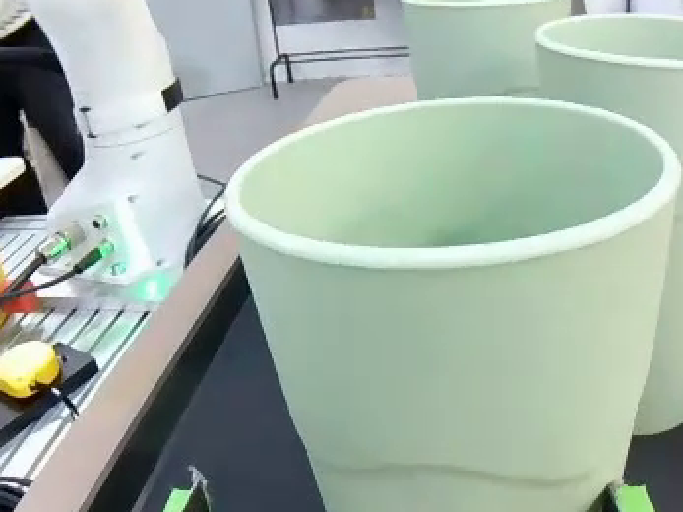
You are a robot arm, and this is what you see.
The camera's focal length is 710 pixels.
> What's the z-distance of the surface at 294,477 from the camera in centimetres? No need to be exact.
28
> Please determine whether the surface at 382,266 is closer to the camera than the surface at 349,170. Yes or no?
yes
> Please tell me the depth of the surface at 174,424 as seen from the camera. Report lengths in centimetres. No need to be exact.
32
> Say the depth of the surface at 134,28. Report lengths in centimetres. No need to be exact.
65
> How far is the surface at 382,266 to the surface at 294,477 in centimetres? No need to be exact.
21
> what is distance of the surface at 615,103 to the camera
Report lengths in centimetres. No need to be exact.
20
> the camera and the surface at 428,384 less than 7.2 centimetres apart? Yes or no?
no
> Can you estimate how far the surface at 174,424 is from the surface at 428,384 in centimetres? No need to be exact.
24
